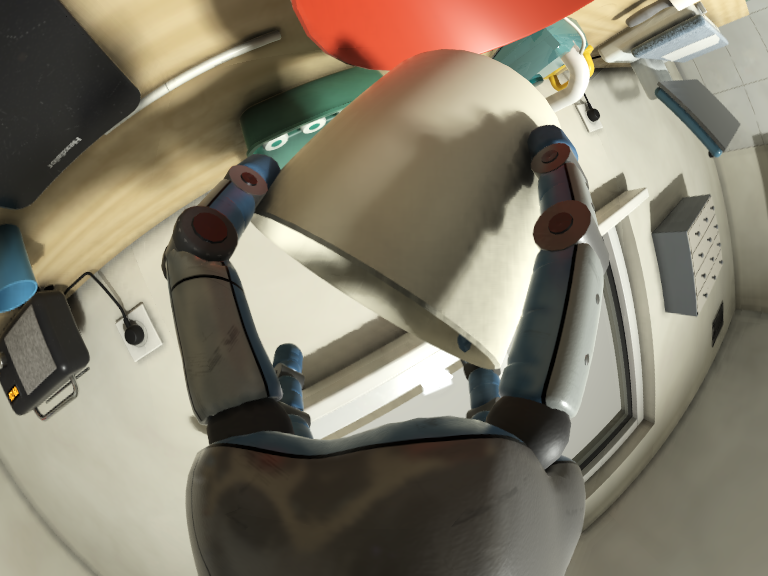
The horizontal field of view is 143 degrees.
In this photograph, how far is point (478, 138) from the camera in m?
0.080

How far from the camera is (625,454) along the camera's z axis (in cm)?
80.9

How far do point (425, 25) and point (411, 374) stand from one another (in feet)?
1.885

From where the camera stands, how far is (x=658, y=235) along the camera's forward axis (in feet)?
2.267

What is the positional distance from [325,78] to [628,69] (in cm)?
123.0

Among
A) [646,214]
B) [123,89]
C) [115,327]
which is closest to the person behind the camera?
[123,89]

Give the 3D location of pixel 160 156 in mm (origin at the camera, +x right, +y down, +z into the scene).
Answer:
(-263, -155, 271)

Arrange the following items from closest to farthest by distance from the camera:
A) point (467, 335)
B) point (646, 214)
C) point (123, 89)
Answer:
point (467, 335) → point (123, 89) → point (646, 214)

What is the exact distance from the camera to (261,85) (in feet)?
0.871

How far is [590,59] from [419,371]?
0.767 meters

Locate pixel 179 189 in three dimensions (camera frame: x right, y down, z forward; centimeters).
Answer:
(-31.1, -15.0, 37.9)

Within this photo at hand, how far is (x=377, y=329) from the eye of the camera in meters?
0.540

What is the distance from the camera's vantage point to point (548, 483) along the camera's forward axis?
0.116 feet

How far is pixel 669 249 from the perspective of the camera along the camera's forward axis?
0.668 m

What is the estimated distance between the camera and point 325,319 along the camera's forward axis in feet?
1.702

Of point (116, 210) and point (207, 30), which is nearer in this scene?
point (207, 30)

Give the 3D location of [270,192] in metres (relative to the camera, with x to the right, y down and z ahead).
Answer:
(-0.034, -0.029, 0.086)

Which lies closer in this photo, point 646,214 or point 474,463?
point 474,463

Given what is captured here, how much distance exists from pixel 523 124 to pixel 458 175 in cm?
3.9

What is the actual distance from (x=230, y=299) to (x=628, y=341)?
119.2cm

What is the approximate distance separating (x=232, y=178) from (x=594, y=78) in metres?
1.099

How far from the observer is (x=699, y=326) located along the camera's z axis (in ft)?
2.884

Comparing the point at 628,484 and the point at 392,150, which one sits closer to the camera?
the point at 392,150
